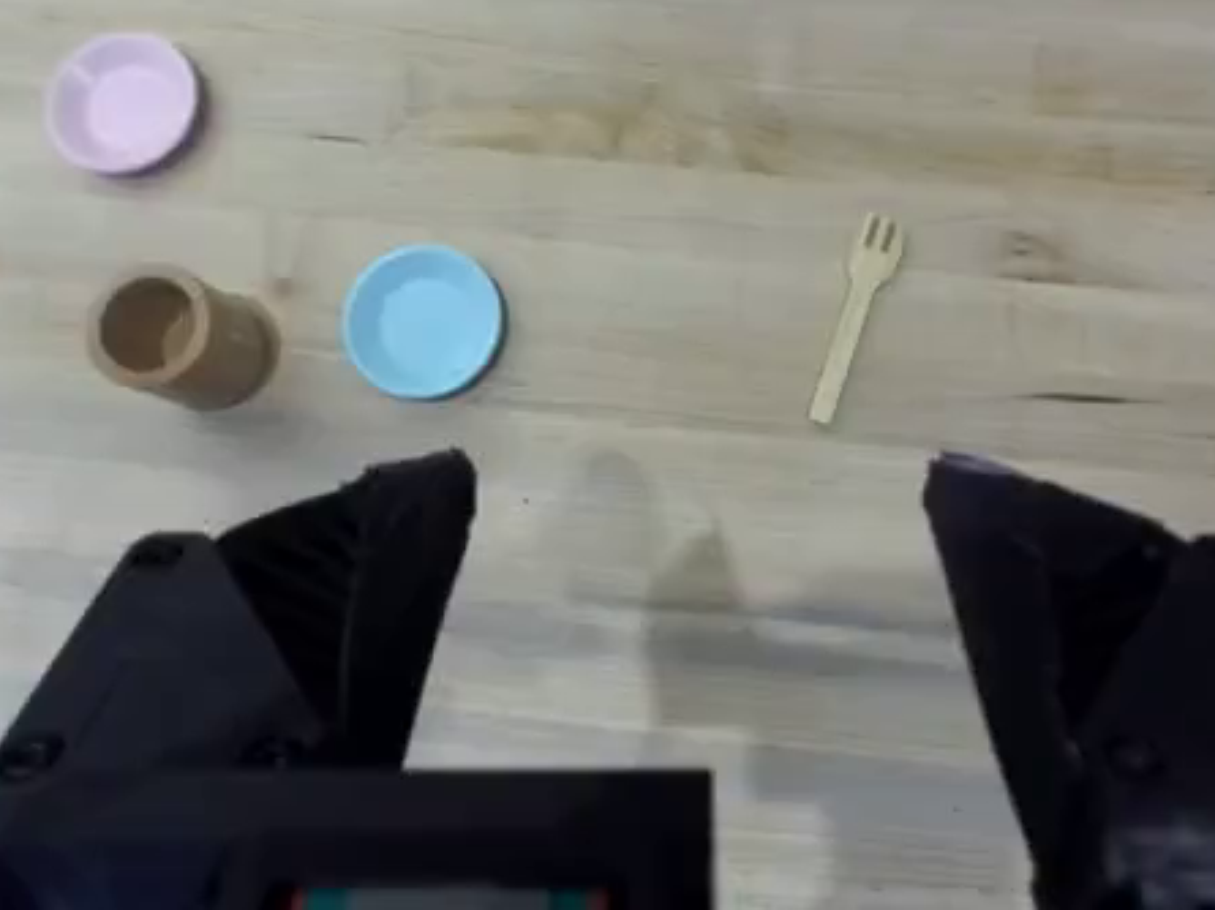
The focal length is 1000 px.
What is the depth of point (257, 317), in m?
0.494
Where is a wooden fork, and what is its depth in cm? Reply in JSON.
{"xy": [875, 260], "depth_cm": 49.9}
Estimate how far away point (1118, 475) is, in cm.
48.2
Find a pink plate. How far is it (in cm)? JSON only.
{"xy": [123, 91], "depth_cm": 52.6}
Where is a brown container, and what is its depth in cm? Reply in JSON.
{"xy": [183, 336], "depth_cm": 48.0}
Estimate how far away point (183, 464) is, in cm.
49.4
